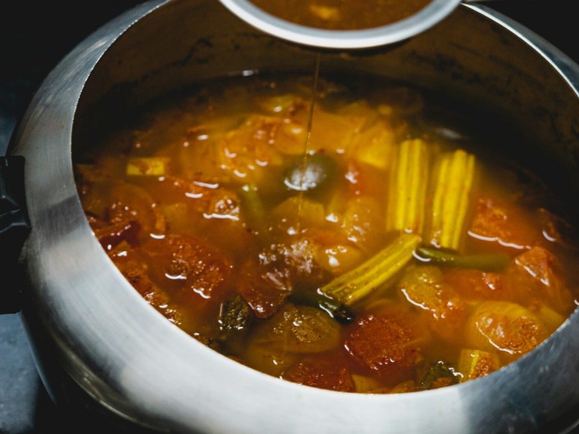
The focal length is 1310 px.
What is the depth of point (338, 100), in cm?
43.6
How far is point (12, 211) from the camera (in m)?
0.33
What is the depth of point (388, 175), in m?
0.42
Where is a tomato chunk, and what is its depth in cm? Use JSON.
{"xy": [192, 268], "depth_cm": 39.0}
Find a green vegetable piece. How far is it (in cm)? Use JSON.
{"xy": [463, 259], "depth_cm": 39.6}
